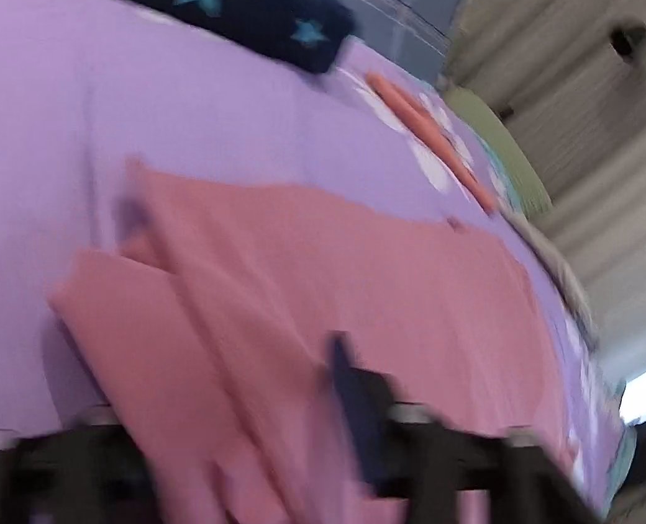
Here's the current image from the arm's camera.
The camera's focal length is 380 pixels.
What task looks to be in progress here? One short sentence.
The robot seems to be handling or folding laundry.
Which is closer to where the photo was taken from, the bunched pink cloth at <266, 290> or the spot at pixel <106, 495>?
the spot at pixel <106, 495>
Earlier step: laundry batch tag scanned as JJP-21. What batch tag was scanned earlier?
The scanned batch tag was JJP-21.
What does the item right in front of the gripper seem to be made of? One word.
Fabric
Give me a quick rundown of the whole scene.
A pink cloth lies partly bunched on a purple surface with white patterning near its edge, with dark gripper parts at the bottom of the frame. A dark item with blue stars is at the top, and an orange folded item and a green one sit toward the far edge. Pale draped material fills the upper right, and the image is a bit blurry.
